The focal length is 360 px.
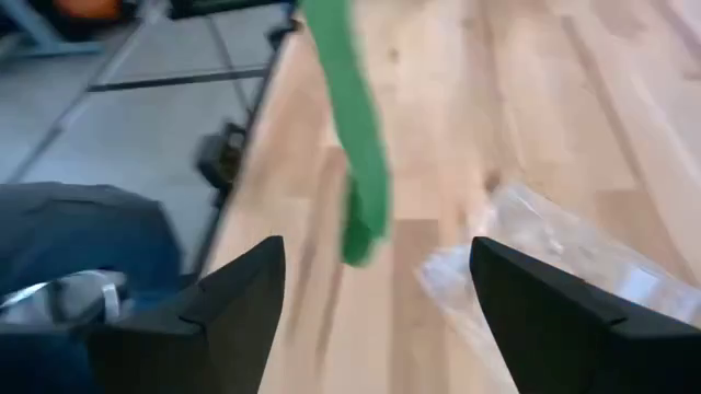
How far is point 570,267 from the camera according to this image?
11.40 inches

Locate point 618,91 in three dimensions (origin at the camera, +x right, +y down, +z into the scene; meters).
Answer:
(0.296, -0.114, 0.385)

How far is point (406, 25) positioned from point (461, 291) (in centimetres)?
42.2

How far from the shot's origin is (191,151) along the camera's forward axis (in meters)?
1.69

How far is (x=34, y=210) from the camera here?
0.67 meters

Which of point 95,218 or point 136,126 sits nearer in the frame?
point 95,218

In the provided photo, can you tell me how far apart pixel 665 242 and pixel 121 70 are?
2800 millimetres

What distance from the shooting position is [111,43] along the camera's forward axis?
8.411ft

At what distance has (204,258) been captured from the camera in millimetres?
367

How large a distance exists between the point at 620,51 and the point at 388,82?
10.96 inches

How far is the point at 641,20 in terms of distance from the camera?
1.453ft

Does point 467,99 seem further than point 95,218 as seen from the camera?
No

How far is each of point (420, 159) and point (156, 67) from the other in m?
2.38

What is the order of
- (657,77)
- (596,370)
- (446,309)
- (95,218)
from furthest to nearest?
(95,218) → (657,77) → (446,309) → (596,370)

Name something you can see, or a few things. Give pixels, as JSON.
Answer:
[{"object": "loose green strip", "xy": [356, 142]}]

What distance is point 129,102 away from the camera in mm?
2049

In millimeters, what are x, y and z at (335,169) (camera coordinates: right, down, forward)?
(-15, -30, 402)

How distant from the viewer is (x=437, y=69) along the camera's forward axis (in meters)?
0.47
